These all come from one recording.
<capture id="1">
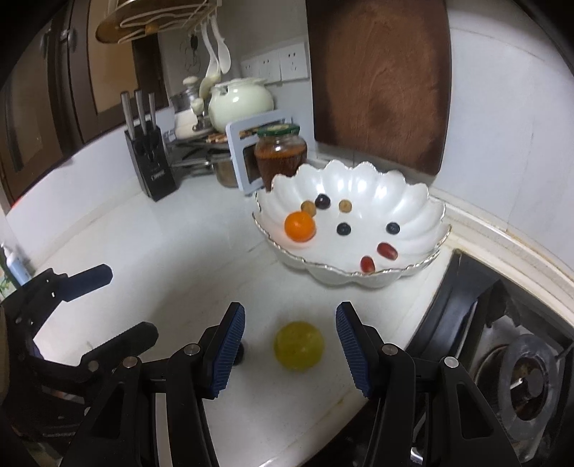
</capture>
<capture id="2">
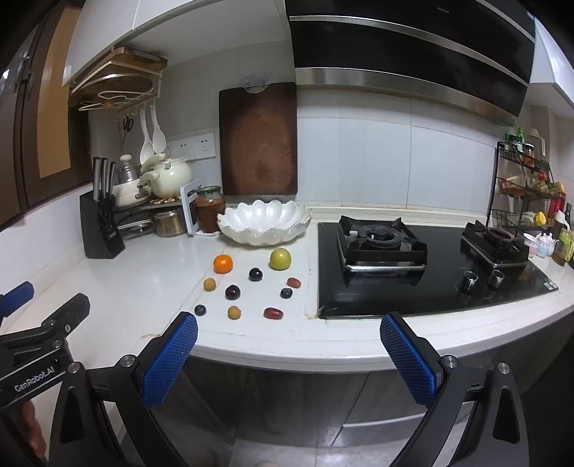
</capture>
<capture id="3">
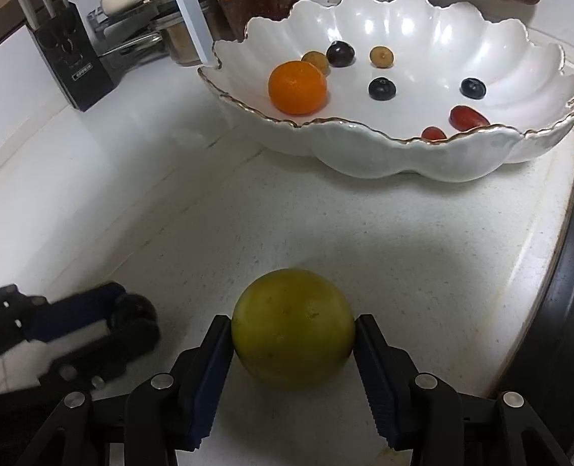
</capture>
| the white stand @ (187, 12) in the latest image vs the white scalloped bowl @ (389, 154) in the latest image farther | the white stand |
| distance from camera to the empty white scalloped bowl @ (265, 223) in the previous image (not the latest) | 74.8 centimetres |
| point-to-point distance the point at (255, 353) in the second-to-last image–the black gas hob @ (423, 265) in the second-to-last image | 41.2 centimetres |
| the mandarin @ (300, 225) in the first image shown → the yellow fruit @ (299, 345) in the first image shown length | 17.3 centimetres |
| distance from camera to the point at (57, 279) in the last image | 20.2 centimetres |
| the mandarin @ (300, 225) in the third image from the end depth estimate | 30.6 centimetres |
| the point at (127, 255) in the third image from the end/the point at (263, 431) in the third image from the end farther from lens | the point at (127, 255) in the third image from the end |
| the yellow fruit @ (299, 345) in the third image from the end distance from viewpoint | 17.7 centimetres |
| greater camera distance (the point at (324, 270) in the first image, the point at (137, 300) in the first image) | the point at (137, 300) in the first image |
